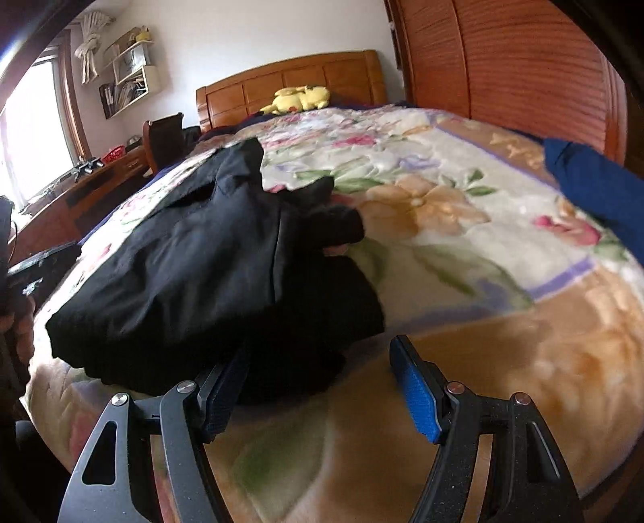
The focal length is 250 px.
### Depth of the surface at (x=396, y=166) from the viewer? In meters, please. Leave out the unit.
0.381

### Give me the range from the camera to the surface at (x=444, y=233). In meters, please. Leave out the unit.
0.215

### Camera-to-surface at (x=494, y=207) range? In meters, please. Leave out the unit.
0.232

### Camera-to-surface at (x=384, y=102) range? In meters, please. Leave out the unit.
1.415

